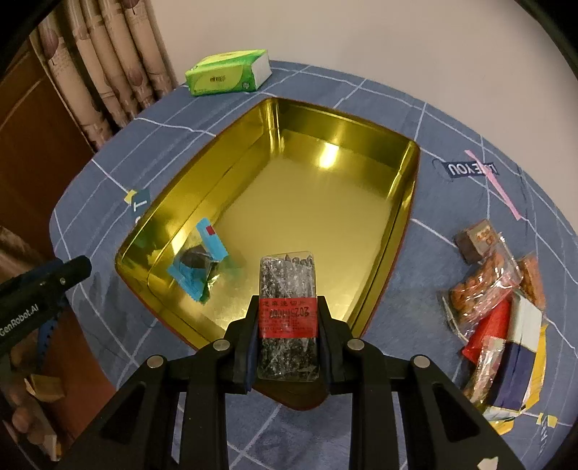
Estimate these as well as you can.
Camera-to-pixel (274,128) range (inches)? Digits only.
9.6
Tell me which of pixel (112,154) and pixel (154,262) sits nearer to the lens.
pixel (154,262)
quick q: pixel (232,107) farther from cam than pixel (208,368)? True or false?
True.
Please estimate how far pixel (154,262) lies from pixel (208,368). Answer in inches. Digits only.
5.9
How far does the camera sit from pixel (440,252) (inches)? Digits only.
6.9
